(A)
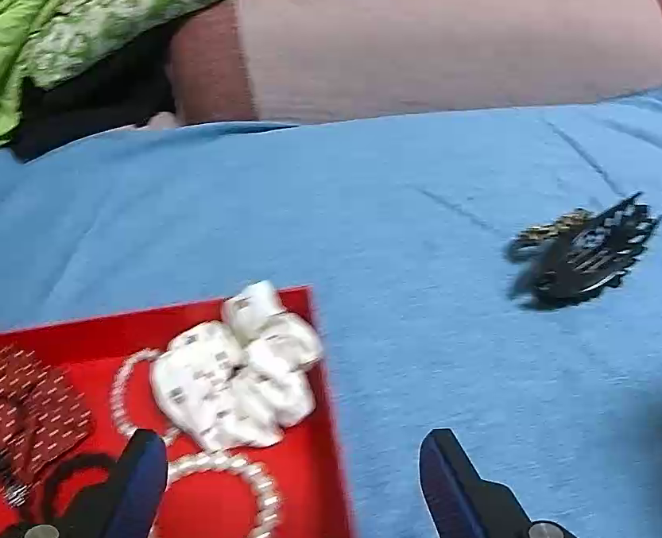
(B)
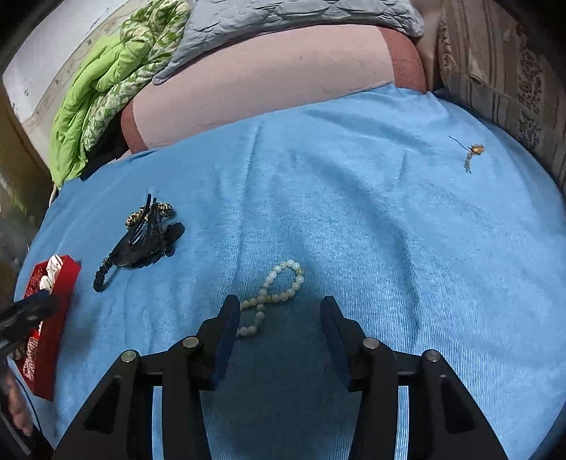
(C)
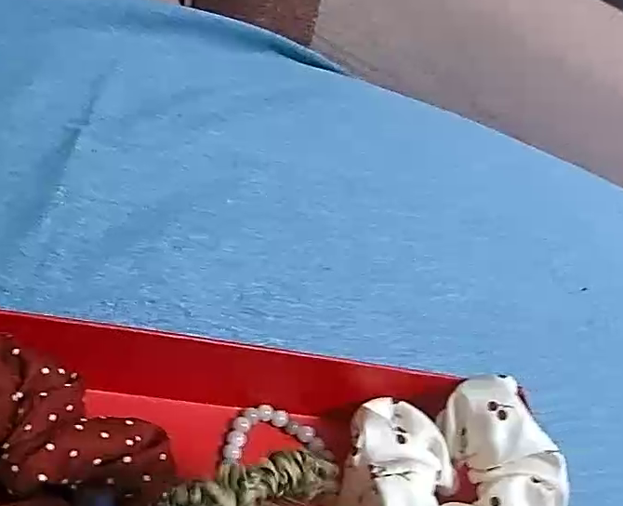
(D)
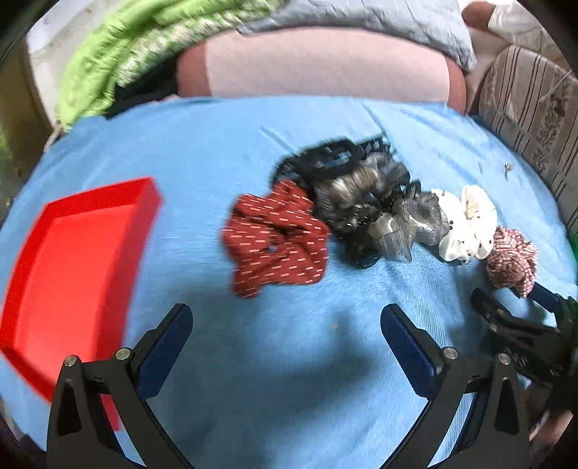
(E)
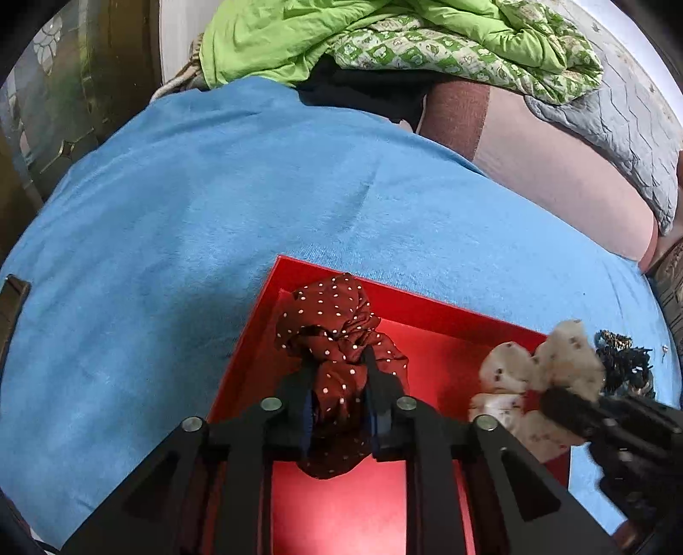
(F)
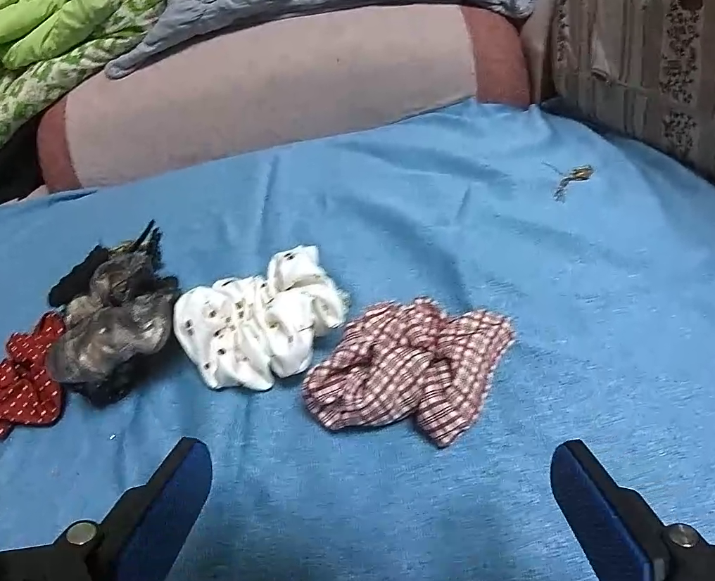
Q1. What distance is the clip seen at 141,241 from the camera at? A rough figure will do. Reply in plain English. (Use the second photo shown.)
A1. The z-distance from the camera to the clip seen at 141,241 is 8 inches.

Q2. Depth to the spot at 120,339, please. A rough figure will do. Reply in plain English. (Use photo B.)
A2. Relative to the camera, the spot at 120,339 sits at a depth of 6 inches.

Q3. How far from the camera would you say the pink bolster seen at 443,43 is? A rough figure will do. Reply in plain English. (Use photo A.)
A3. The pink bolster seen at 443,43 appears at a camera distance of 21 inches.

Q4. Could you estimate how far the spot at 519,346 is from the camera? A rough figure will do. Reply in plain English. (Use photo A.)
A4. Judging by eye, the spot at 519,346 is 11 inches from the camera.

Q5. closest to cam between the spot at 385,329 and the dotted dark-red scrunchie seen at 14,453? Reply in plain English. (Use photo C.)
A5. Depth-wise, of the spot at 385,329 and the dotted dark-red scrunchie seen at 14,453, the nearer is the dotted dark-red scrunchie seen at 14,453.

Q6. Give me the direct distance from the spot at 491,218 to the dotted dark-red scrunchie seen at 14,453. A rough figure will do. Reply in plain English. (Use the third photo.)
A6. The estimated distance from the dotted dark-red scrunchie seen at 14,453 to the spot at 491,218 is 13 inches.

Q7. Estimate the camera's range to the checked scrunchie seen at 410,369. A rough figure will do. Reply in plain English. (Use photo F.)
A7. The checked scrunchie seen at 410,369 sits 7 inches from the camera.

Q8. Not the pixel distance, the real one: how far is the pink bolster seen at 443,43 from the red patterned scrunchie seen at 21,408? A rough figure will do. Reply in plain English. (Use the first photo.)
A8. The vector from the pink bolster seen at 443,43 to the red patterned scrunchie seen at 21,408 has a length of 22 inches.

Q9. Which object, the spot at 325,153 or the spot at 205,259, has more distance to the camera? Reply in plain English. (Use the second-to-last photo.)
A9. Of the spot at 325,153 and the spot at 205,259, the camera is farther from the spot at 325,153.

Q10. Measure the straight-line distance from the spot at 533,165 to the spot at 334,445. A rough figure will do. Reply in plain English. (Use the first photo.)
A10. The actual distance between the spot at 533,165 and the spot at 334,445 is close to 14 inches.

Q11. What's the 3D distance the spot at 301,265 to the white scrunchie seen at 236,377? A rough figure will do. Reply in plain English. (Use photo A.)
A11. Taking depth into account, the spot at 301,265 and the white scrunchie seen at 236,377 are 5 inches apart.

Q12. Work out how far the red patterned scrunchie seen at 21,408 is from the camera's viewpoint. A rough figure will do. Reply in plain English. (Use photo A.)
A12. In camera coordinates, the red patterned scrunchie seen at 21,408 has a depth of 9 inches.

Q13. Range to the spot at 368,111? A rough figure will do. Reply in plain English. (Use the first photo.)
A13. The estimated depth of the spot at 368,111 from the camera is 23 inches.

